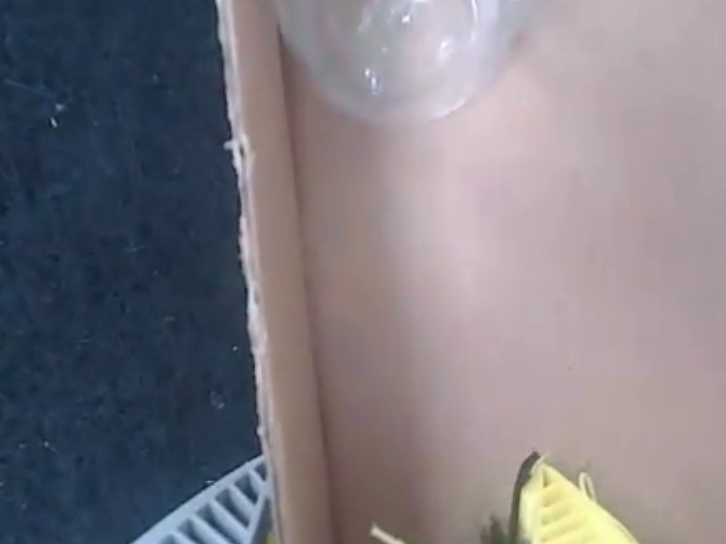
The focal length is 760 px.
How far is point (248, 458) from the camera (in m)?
0.146
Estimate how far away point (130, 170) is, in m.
0.145
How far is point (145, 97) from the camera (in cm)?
14.5
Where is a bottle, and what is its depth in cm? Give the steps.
Location: (400, 49)
Endpoints: (290, 48), (508, 48)
Size in the image = 508 − 290 = 218 px
Real size ≈ 4.2 cm
Distance from the camera = focal length × real size / size in the image = 760 × 4.2 / 218 = 14.6 cm
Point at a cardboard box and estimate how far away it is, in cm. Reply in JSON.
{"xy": [645, 270], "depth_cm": 14.8}
